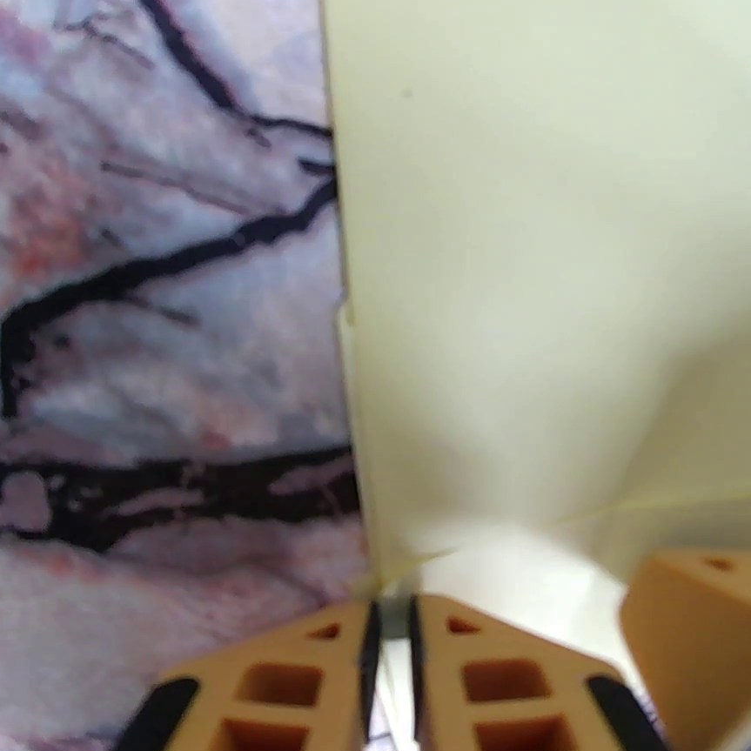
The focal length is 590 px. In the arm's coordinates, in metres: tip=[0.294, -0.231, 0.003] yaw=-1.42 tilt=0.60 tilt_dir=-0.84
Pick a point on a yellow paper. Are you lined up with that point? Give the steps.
Yellow paper: pixel (585, 207)
Spot straight below the gripper: (363, 597)
Gap right in the image ≈ 0.035 m
Gap up in the image ≈ 0.065 m
Image right, in the arm's axes = (cos(yaw), sin(yaw)) = (cos(-1.42), sin(-1.42)) = (0.150, -0.989)
Image up, in the arm's axes = (-sin(yaw), cos(yaw)) = (0.989, 0.150)
Move = gap right × image right + gap up × image up = 0.035 × (0.150, -0.989) + 0.065 × (0.989, 0.150) = (0.070, -0.025) m
New position = tip + move = (0.294, -0.231) + (0.070, -0.025) = (0.364, -0.256) m
Length of the move = √(0.070² + (-0.025)²) = 0.074 m
Lined up (within 0.02 m)? 0.074 ≥ 0.02, so no
